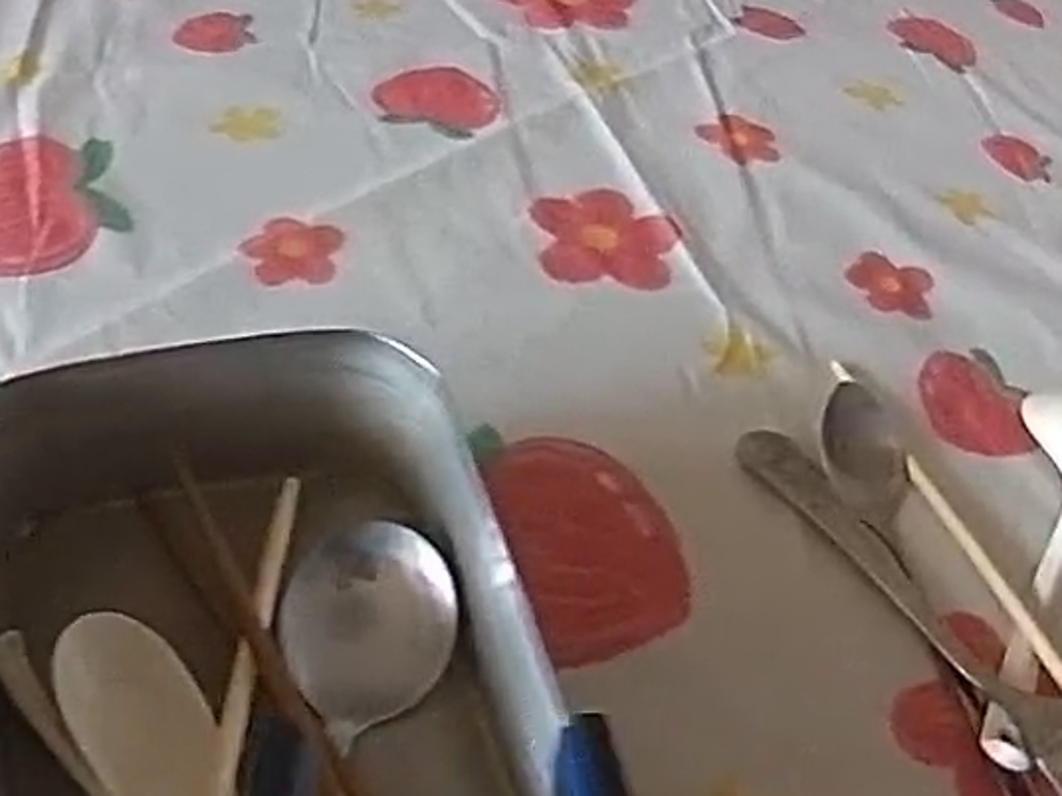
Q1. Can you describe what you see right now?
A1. I see a metal tray holding spoons and thin sticks, with more utensils lying to the right on a white tablecloth printed with red fruit and red and yellow flowers.

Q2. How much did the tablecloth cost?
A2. I can't tell from the photo.

Q3. Estimate the distance from the camera to the metal spoon seen at <373, 620>.
A3. 291 millimetres

Q4. Let's figure out how wide the metal spoon seen at <373, 620> is.
A4. 46 millimetres

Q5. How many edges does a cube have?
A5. A cube has twelve edges.

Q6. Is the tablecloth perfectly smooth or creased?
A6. It is creased, with visible fold lines and wrinkles.

